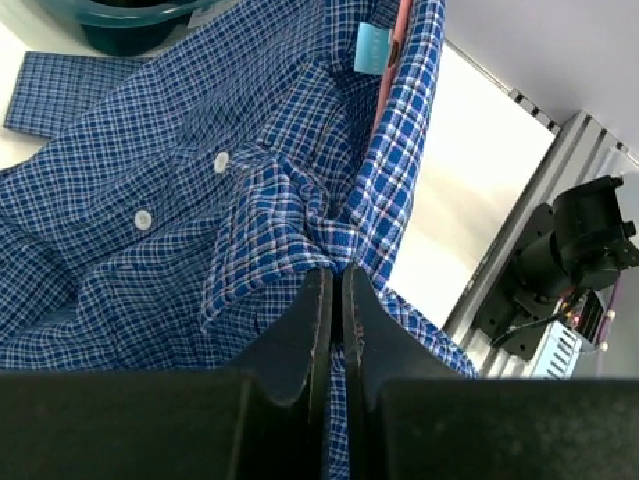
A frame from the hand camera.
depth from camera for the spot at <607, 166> approximately 71.5 centimetres
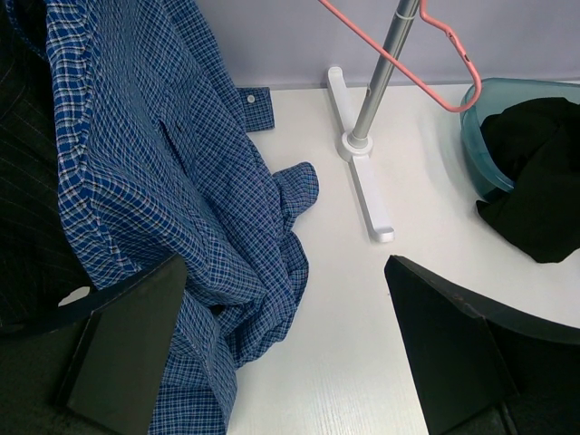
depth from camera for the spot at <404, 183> approximately 60.4 centimetres
